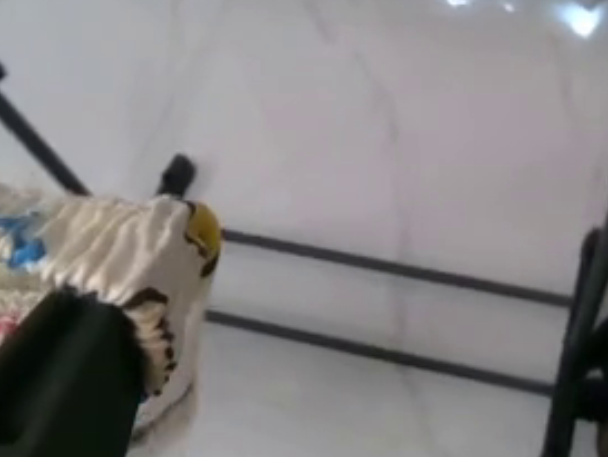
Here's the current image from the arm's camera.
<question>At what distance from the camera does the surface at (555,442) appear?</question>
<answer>Approximately 93.4 centimeters.</answer>
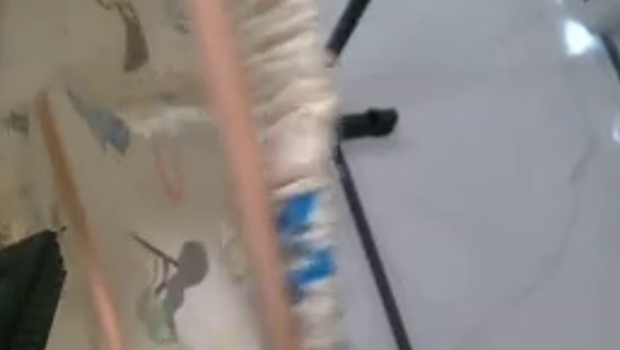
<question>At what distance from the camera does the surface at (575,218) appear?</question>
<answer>Approximately 135.6 centimeters.</answer>
